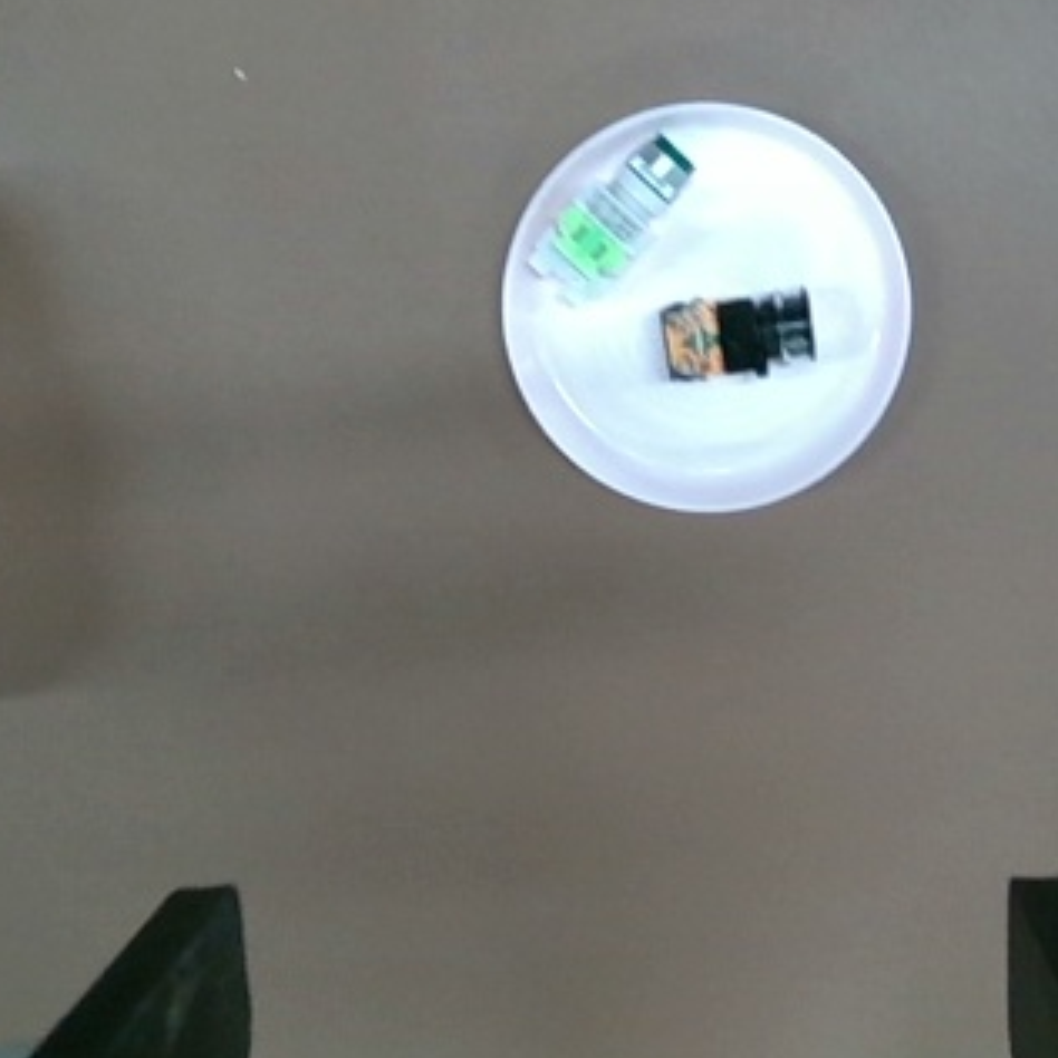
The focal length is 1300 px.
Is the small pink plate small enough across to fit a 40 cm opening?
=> yes
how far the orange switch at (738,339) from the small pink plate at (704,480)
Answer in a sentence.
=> Taking depth into account, the orange switch and the small pink plate are 6.8 cm apart.
